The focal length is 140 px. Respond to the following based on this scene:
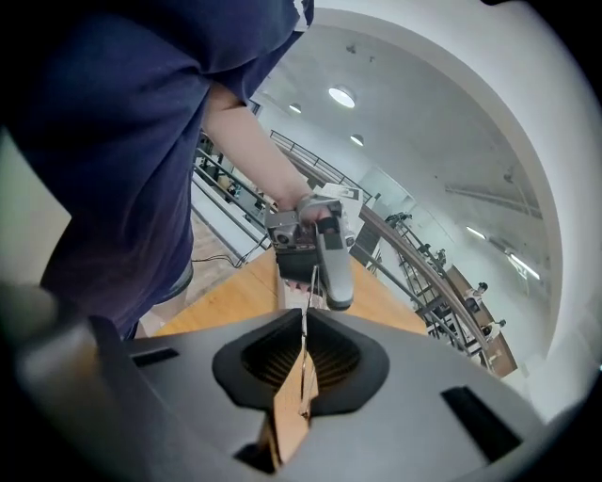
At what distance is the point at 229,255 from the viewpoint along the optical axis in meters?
1.225

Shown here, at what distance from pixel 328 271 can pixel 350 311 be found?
39.1 cm

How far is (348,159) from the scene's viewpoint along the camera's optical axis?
5757mm

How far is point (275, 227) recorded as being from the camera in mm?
197

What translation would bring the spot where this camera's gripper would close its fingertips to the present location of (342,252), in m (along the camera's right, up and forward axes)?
(0.050, 0.037, 0.047)

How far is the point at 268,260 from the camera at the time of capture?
42.1 cm

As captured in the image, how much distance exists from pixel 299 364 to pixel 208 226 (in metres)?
1.444

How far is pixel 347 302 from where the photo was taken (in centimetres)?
14.1

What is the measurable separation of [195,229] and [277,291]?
1280 millimetres

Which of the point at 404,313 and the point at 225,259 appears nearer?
the point at 404,313

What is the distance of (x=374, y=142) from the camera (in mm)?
4580

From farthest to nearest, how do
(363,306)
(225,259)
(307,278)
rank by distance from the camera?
1. (225,259)
2. (363,306)
3. (307,278)

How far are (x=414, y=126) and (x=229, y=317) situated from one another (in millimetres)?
5233

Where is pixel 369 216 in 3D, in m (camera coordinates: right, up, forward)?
(0.382, 0.133, 0.790)

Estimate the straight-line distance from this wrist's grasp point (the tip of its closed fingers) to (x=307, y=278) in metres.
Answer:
0.085

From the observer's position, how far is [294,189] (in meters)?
0.227

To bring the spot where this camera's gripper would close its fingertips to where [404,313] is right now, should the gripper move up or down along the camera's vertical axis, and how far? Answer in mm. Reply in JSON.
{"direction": "down", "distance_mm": 356}

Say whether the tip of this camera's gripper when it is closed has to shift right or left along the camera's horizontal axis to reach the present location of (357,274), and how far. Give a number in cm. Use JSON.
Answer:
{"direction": "right", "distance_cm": 26.3}

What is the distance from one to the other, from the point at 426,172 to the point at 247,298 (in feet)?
21.687

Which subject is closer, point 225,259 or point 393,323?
point 393,323

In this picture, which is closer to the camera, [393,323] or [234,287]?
[234,287]

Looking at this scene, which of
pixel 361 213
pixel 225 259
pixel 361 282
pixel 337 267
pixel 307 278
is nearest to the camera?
pixel 337 267

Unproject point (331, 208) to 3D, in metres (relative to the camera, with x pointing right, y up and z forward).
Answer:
(0.036, 0.040, 0.183)

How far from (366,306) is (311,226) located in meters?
0.485

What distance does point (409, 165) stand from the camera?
439.2 centimetres

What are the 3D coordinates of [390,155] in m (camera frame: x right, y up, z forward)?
(3.410, 3.266, 4.640)

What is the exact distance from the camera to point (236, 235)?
134.3cm
